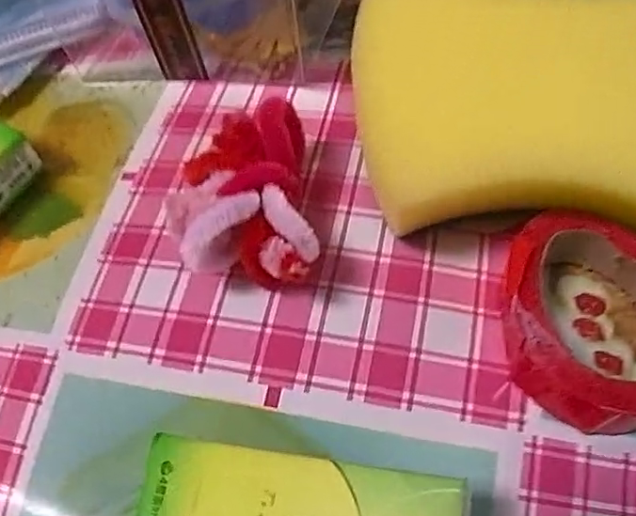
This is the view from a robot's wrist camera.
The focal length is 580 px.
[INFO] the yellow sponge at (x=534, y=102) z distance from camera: 131 mm
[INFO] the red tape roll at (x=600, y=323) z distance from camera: 141 mm
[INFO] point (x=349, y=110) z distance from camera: 188 mm
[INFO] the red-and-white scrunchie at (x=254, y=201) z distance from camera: 141 mm
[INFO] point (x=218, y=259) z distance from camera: 143 mm
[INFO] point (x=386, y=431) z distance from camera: 128 mm
